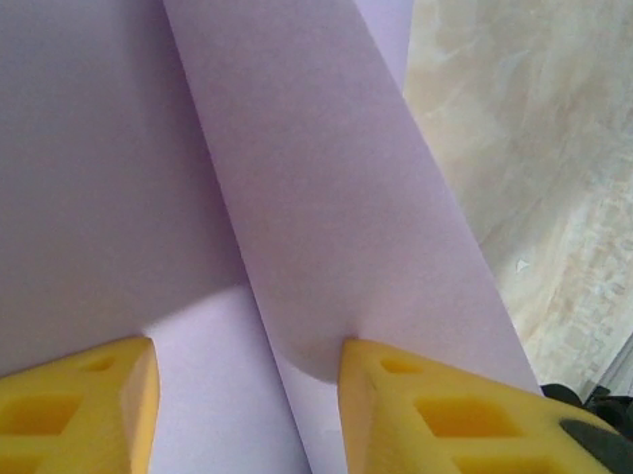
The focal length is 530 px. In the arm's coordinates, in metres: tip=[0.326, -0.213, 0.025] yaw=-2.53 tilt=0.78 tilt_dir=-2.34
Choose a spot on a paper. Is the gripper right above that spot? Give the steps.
Paper: at (356, 241)
Spot straight below the gripper: (202, 334)
Offset right in the picture ≈ 0.009 m
Offset up in the picture ≈ 0.025 m
Picture right, in the arm's axes = (cos(yaw), sin(yaw)) = (cos(-2.53), sin(-2.53)) = (-0.819, -0.574)
Picture up, in the arm's axes = (-sin(yaw), cos(yaw)) = (0.574, -0.819)
Move = offset right * picture right + offset up * picture up = 0.009 * (-0.819, -0.574) + 0.025 * (0.574, -0.819) = (0.007, -0.026) m
New position = tip + move = (0.326, -0.213) + (0.007, -0.026) = (0.333, -0.239) m
Distance to move = sqrt(0.007^2 + (-0.026)^2) = 0.027 m
Lined up (within 0.02 m)? 0.027 >= 0.02, so no
